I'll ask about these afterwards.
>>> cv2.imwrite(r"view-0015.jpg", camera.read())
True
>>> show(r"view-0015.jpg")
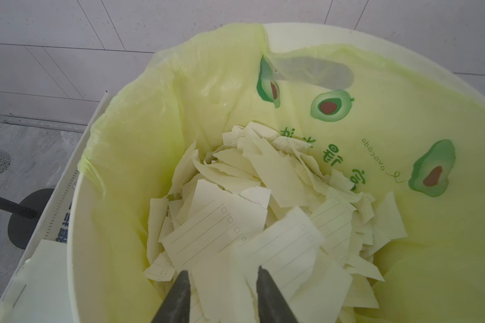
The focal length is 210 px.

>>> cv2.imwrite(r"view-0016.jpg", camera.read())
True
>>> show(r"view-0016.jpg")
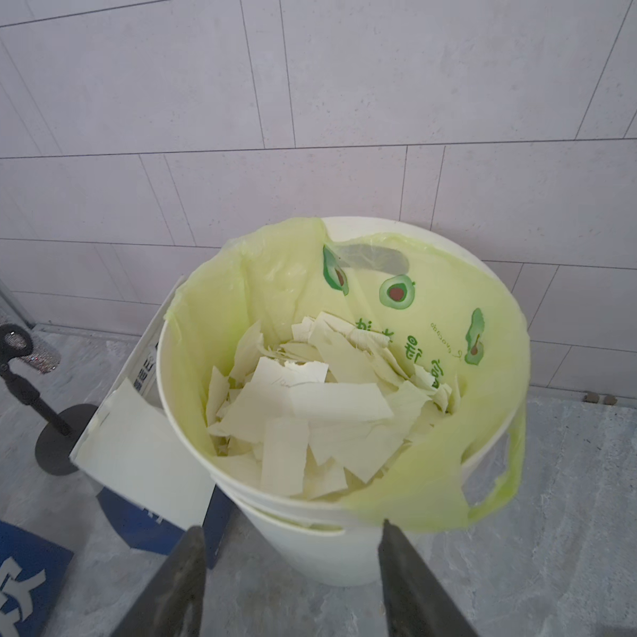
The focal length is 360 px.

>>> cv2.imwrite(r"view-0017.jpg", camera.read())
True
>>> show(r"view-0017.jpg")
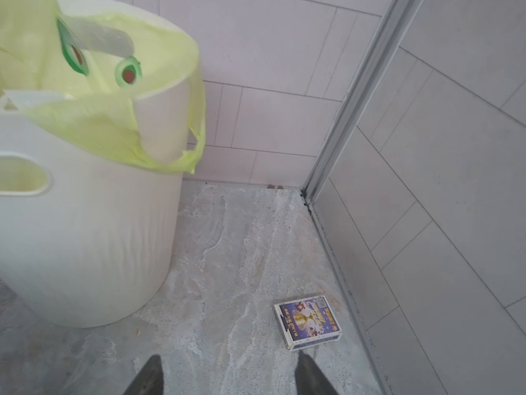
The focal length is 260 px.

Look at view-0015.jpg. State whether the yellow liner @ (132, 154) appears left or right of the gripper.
Left
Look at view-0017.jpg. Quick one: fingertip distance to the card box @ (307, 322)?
Approximately 35.3 centimeters
